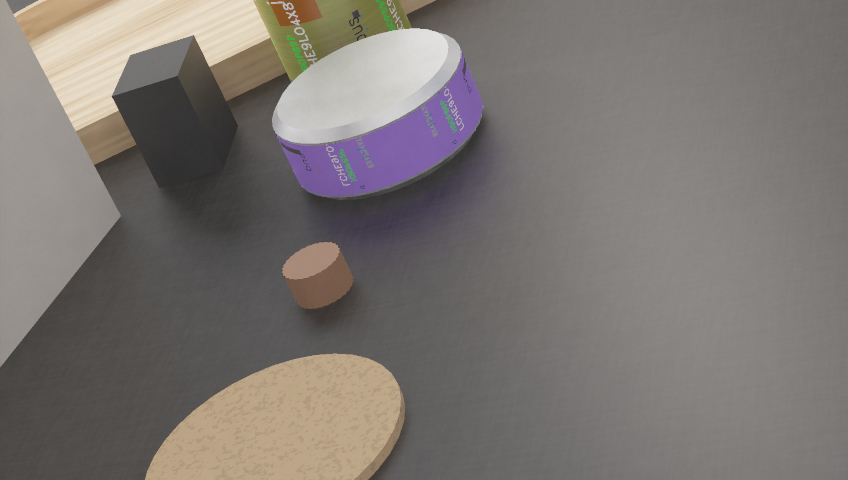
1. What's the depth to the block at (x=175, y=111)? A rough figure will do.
90 cm.
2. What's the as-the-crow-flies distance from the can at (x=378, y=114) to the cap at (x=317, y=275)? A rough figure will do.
8 cm.
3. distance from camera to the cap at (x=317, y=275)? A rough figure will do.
77 cm.
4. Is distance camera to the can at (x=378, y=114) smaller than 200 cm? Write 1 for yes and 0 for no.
1
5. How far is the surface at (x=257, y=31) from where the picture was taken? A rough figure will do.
102 cm.
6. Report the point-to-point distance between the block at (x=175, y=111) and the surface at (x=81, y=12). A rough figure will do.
26 cm.
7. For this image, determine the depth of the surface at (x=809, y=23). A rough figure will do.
82 cm.
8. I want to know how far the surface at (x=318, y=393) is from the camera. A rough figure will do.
72 cm.
